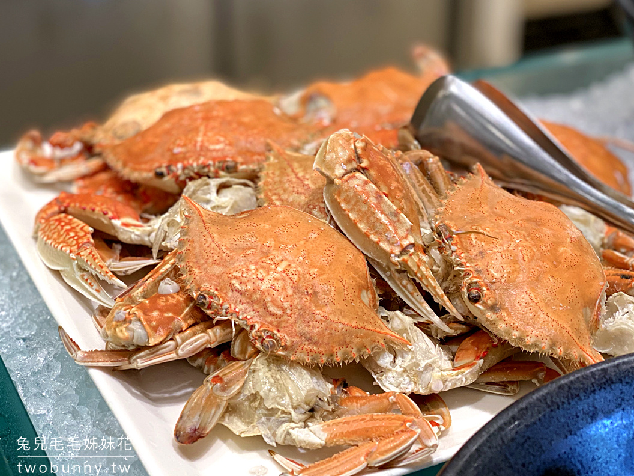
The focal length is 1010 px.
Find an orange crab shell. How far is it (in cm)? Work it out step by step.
Location: (283, 282)
Edges: (184, 228), (406, 343)
Apparent size = sqrt((406 - 184)**2 + (343 - 228)**2) = 250 px
Actual size ~ 12.9 cm
Depth = focal length * actual size / apparent size = 1010 * 12.9 / 250 = 52.1 cm
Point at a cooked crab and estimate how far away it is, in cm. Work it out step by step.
Location: (479, 247)
Edges: (317, 156), (595, 318)
Apparent size = sqrt((595 - 317)**2 + (318 - 156)**2) = 322 px
Actual size ~ 17.1 cm
Depth = focal length * actual size / apparent size = 1010 * 17.1 / 322 = 53.6 cm
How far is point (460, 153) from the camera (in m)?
0.662
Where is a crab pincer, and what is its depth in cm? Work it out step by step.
Location: (379, 216)
Edges: (332, 134), (445, 330)
Apparent size = sqrt((445 - 332)**2 + (330 - 134)**2) = 226 px
Actual size ~ 12.0 cm
Depth = focal length * actual size / apparent size = 1010 * 12.0 / 226 = 53.6 cm
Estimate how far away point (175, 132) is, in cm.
66.7
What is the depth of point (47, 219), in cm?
62.9
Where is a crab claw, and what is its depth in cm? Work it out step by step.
Location: (75, 256)
Edges: (45, 220), (113, 303)
Apparent size = sqrt((113 - 45)**2 + (303 - 220)**2) = 107 px
Actual size ~ 6.3 cm
Depth = focal length * actual size / apparent size = 1010 * 6.3 / 107 = 59.5 cm
